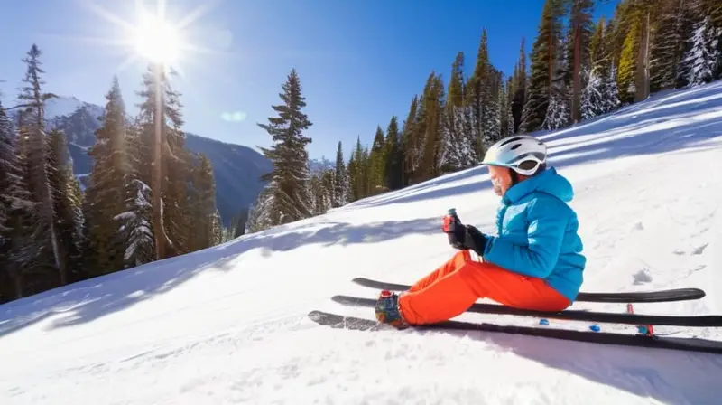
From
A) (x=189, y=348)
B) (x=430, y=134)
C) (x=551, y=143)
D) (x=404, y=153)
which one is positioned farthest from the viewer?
(x=404, y=153)

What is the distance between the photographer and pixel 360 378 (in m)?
2.45

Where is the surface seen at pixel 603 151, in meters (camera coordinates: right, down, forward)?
(8.13, -1.71, 11.28)

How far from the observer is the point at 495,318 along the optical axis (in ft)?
10.7

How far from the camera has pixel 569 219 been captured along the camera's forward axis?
8.71 feet

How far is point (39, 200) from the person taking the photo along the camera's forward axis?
21.5 metres

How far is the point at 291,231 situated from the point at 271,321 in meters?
6.12

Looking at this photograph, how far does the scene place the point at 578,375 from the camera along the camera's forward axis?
2.18 m

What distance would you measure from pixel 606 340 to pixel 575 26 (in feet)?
111

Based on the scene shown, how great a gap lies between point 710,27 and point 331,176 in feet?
178

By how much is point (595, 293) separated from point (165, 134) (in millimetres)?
21104

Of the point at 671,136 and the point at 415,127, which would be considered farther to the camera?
the point at 415,127

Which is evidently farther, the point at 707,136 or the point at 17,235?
the point at 17,235

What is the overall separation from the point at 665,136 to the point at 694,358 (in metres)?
12.2

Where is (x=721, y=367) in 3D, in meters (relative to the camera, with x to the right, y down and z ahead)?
(2.28, 1.04, 2.12)

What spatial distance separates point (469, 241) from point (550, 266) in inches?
23.4

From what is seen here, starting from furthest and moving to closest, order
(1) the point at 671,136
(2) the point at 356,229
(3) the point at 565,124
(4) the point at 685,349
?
(3) the point at 565,124 > (1) the point at 671,136 > (2) the point at 356,229 > (4) the point at 685,349

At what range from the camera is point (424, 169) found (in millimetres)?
47969

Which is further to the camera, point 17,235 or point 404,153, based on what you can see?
point 404,153

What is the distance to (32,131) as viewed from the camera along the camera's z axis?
2055 centimetres

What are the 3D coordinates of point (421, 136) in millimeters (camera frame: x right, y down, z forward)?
(9517, -10363, 52562)

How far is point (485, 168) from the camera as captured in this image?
15.4m

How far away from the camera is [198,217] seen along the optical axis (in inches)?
1266
